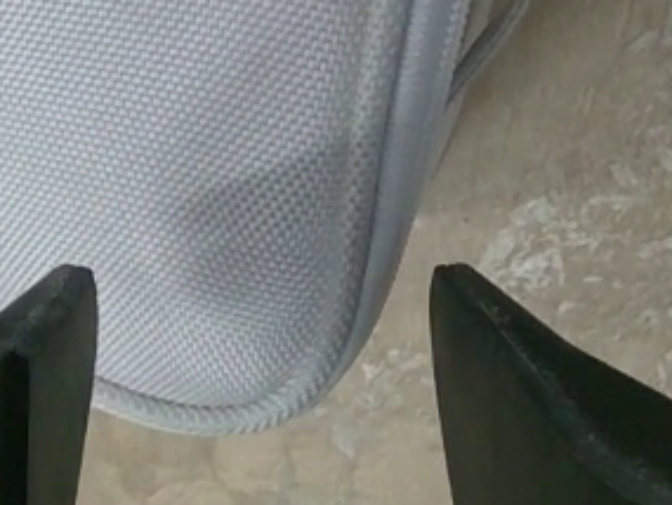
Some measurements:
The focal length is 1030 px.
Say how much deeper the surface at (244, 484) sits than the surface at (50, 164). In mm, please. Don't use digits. One hundred fifty-five millimetres
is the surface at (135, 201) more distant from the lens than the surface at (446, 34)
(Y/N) Y
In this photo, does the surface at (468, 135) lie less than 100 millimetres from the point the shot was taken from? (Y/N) N
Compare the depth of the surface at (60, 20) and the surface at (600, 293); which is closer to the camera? The surface at (60, 20)
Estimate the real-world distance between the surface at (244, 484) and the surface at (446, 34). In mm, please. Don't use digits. Two hundred eleven millimetres
